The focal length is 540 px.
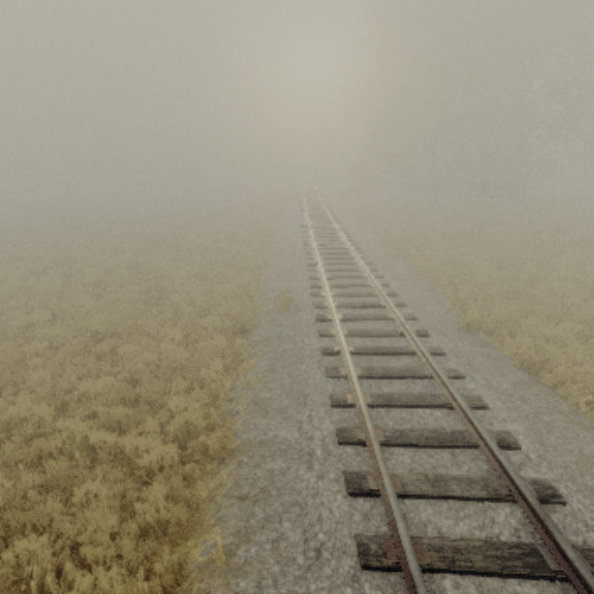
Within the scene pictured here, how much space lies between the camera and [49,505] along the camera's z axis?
283 inches

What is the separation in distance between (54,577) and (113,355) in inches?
311

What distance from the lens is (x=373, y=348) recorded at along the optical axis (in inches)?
481

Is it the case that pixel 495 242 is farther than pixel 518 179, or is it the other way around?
pixel 518 179

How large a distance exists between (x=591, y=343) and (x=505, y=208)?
30248mm

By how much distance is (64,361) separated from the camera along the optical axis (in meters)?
11.7

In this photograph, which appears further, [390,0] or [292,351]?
[390,0]

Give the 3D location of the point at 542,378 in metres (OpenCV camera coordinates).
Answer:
(4.57, 1.47, 11.49)

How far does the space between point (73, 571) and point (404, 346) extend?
26.5 feet

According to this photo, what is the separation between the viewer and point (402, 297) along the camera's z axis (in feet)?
54.3

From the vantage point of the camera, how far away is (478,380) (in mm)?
10798

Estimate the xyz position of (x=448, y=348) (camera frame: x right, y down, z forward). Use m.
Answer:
(3.11, 1.01, 12.43)

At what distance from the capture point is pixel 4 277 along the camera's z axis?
20572mm

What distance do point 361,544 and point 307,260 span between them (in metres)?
16.7

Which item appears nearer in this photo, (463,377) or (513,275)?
(463,377)

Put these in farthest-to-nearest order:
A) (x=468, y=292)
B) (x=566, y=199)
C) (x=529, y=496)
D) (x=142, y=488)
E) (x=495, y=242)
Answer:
(x=566, y=199) > (x=495, y=242) > (x=468, y=292) > (x=142, y=488) > (x=529, y=496)

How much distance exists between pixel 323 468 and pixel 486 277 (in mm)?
14071

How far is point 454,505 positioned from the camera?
23.4 ft

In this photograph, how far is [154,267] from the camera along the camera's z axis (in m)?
22.6

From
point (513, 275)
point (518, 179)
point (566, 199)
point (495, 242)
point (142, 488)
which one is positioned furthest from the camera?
point (566, 199)

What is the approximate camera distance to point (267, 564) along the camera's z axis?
622 centimetres
